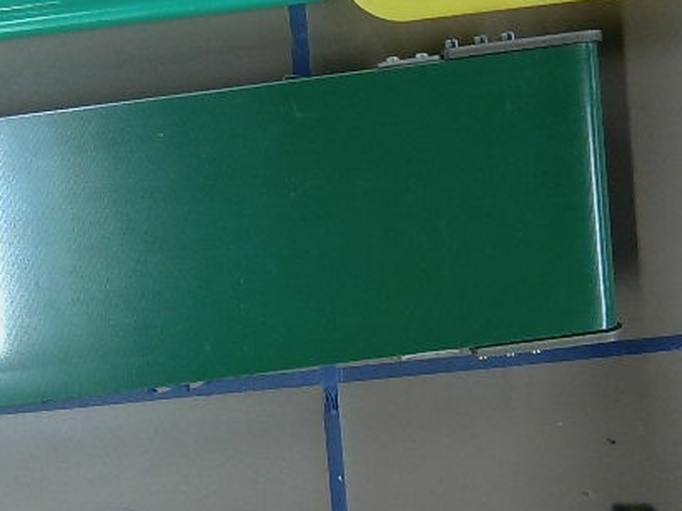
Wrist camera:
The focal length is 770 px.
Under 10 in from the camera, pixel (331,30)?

No.

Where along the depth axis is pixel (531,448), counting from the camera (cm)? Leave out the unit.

49.8

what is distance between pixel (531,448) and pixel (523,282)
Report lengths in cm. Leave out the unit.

14.6

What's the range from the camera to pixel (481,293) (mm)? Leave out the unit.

405

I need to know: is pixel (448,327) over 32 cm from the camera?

Yes.

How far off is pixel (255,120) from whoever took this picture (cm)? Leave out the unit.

38.7

